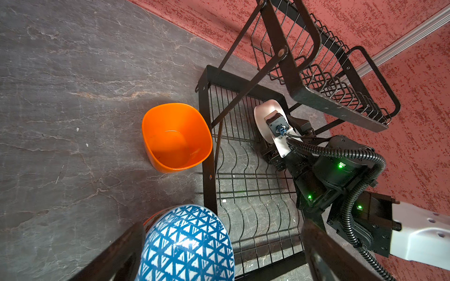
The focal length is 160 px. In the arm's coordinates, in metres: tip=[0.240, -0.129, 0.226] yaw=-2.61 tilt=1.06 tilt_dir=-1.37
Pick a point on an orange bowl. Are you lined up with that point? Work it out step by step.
Orange bowl: pixel (175, 131)
Where the gripper would land if lowered straight down: (169, 230)
Error right in the image ≈ 0.003 m
Error up in the image ≈ 0.177 m
Image right, in the arm's axes = (cos(yaw), sin(yaw)) = (cos(-2.61), sin(-2.61)) = (-0.862, -0.507)
Image up, in the arm's axes = (-sin(yaw), cos(yaw)) = (0.507, -0.862)
Move = error right × image right + error up × image up = 0.003 × (-0.862, -0.507) + 0.177 × (0.507, -0.862) = (0.087, -0.154) m
Goal = tip + move = (0.240, -0.129) + (0.087, -0.154) = (0.327, -0.283) m
Length of the move = √(0.087² + (-0.154)²) = 0.177 m
Lined up (within 0.02 m)? 0.177 ≥ 0.02, so no
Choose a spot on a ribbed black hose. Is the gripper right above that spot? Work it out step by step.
Ribbed black hose: pixel (363, 154)
Where the gripper would land if lowered straight down: (169, 230)
Error right in the image ≈ 0.213 m
Error up in the image ≈ 0.087 m
Image right, in the arm's axes = (cos(yaw), sin(yaw)) = (cos(-2.61), sin(-2.61)) = (-0.862, -0.507)
Image up, in the arm's axes = (-sin(yaw), cos(yaw)) = (0.507, -0.862)
Move = error right × image right + error up × image up = 0.213 × (-0.862, -0.507) + 0.087 × (0.507, -0.862) = (-0.139, -0.183) m
Goal = tip + move = (0.240, -0.129) + (-0.139, -0.183) = (0.101, -0.312) m
Length of the move = √((-0.139)² + (-0.183)²) = 0.230 m
Lined up (within 0.02 m)? 0.230 ≥ 0.02, so no
